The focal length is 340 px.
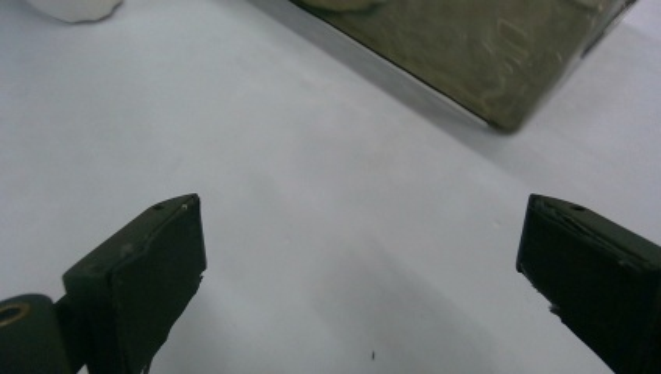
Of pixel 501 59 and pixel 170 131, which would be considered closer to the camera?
pixel 501 59

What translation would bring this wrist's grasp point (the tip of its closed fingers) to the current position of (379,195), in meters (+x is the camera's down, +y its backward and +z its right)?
(-0.002, -0.046, 0.014)

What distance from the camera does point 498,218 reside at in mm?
153

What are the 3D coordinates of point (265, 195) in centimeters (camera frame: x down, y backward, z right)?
(0.4, -15.9, -3.0)

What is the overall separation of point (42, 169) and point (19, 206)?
21 millimetres

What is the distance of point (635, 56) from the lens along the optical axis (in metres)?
0.209

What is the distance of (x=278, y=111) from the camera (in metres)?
0.185

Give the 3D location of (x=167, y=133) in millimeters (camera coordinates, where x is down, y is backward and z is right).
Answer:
(-28, -177, -85)

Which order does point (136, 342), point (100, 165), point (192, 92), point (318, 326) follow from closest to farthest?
point (136, 342) → point (318, 326) → point (100, 165) → point (192, 92)

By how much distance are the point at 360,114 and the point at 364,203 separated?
0.054 m

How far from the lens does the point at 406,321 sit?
13.1cm

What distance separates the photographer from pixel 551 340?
0.128 m

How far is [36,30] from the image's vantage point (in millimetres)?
220

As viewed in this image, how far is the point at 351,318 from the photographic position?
0.431ft

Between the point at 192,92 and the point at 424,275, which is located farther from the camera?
the point at 192,92

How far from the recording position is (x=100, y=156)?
17.0cm

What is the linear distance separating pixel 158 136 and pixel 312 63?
0.318ft

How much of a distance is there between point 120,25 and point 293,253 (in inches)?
7.82

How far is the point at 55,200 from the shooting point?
157mm

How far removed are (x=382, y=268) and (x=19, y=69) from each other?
0.789ft

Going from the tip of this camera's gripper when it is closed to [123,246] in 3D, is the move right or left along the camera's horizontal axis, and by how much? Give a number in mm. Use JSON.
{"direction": "left", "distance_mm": 48}

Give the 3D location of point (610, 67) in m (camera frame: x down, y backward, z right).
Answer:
(-0.072, -0.204, 0.170)

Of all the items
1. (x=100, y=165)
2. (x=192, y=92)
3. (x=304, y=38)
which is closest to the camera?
(x=100, y=165)

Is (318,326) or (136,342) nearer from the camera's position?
(136,342)

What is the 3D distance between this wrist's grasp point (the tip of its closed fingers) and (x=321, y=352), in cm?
5.8

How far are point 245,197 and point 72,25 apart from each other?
0.184 metres

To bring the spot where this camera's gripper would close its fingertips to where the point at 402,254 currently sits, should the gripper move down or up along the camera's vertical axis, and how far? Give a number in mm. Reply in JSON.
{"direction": "down", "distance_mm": 23}
